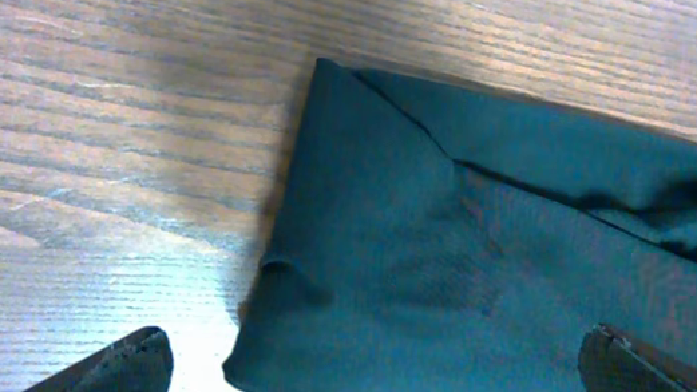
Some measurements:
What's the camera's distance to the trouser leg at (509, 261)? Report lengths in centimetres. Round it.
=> 22 centimetres
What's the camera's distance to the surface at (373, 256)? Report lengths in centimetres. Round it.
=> 21 centimetres
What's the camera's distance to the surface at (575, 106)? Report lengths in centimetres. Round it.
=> 24 centimetres
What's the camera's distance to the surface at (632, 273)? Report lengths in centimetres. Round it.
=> 23 centimetres
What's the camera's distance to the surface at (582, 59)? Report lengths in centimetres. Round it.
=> 24 centimetres
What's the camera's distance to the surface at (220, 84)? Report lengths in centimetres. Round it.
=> 20 centimetres
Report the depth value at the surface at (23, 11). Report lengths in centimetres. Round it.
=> 18 centimetres
